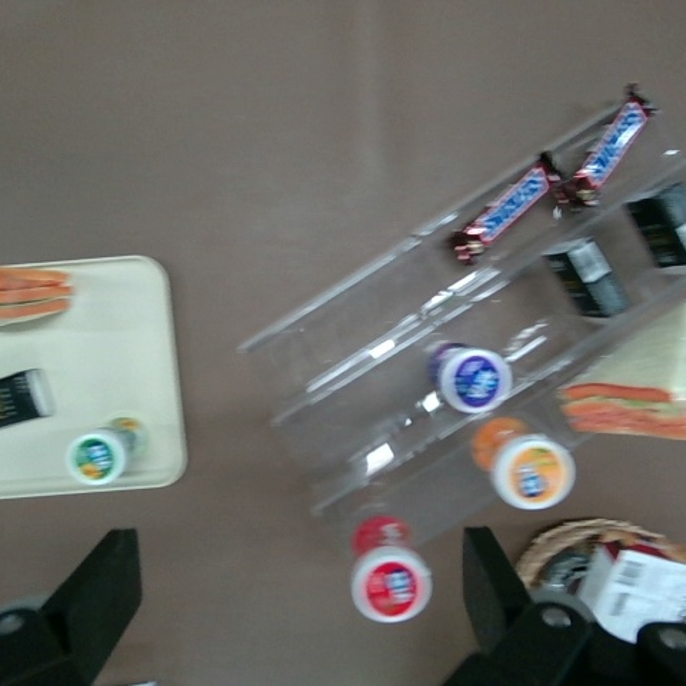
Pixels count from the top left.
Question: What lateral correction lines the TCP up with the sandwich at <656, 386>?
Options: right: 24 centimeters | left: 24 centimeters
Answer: right: 24 centimeters

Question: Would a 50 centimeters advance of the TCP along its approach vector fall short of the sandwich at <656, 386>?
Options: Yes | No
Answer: No

